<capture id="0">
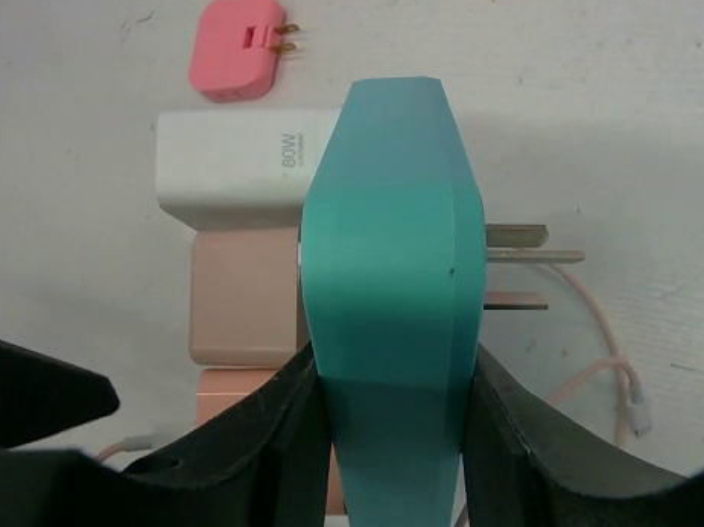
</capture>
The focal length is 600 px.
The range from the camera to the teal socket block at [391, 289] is 10 cm.
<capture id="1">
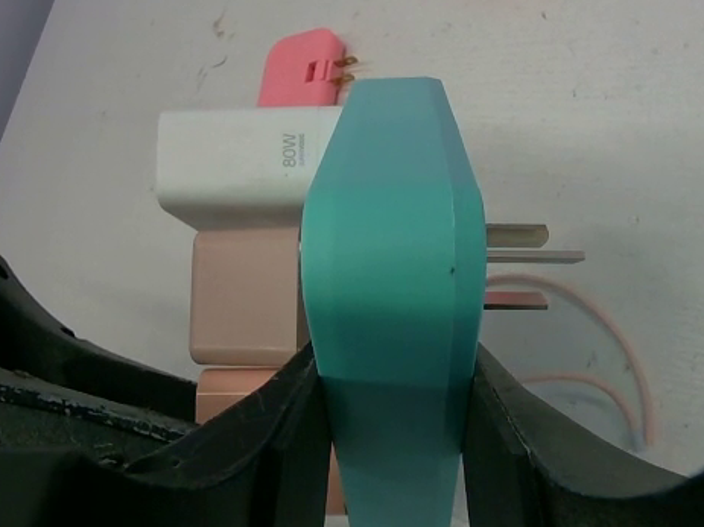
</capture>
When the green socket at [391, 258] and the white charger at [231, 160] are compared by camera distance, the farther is the white charger.
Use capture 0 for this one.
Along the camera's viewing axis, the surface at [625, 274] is 25 cm out.
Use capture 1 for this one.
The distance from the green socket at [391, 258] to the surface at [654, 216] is 20 cm.
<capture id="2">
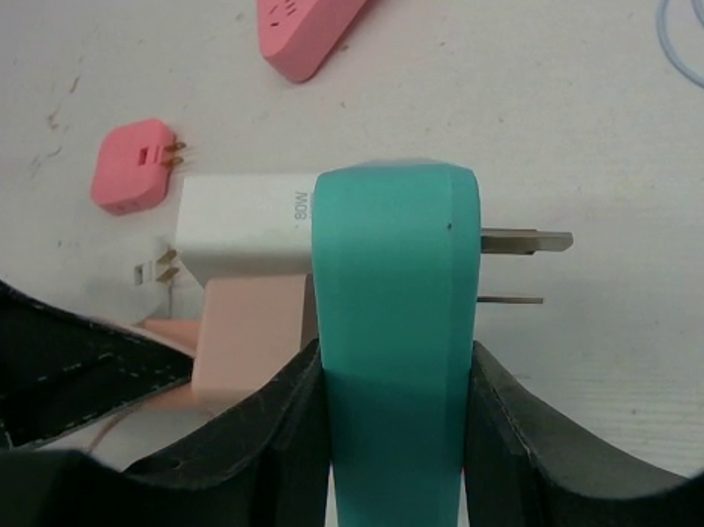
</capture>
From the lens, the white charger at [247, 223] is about 18 cm away.
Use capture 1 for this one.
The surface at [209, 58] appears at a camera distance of 48 cm.
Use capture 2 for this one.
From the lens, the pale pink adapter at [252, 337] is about 17 cm away.
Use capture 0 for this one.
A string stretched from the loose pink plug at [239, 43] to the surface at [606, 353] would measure 27 cm.
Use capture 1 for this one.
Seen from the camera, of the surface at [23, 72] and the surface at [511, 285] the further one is the surface at [23, 72].
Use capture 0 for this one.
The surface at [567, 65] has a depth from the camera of 29 cm.
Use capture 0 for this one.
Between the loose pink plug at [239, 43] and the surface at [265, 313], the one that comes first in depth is the surface at [265, 313].
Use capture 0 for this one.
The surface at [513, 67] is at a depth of 30 cm.
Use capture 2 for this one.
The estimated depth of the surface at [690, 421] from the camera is 24 cm.
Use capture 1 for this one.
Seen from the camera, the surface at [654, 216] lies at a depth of 25 cm.
